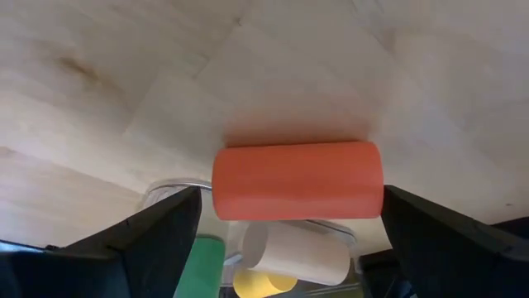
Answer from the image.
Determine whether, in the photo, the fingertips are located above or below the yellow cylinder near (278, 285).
above
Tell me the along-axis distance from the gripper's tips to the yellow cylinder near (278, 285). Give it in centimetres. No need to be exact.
4 cm
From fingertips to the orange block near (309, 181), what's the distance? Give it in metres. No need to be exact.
0.02 m
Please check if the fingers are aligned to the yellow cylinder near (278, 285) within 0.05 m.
nope
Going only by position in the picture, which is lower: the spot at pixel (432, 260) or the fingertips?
the spot at pixel (432, 260)
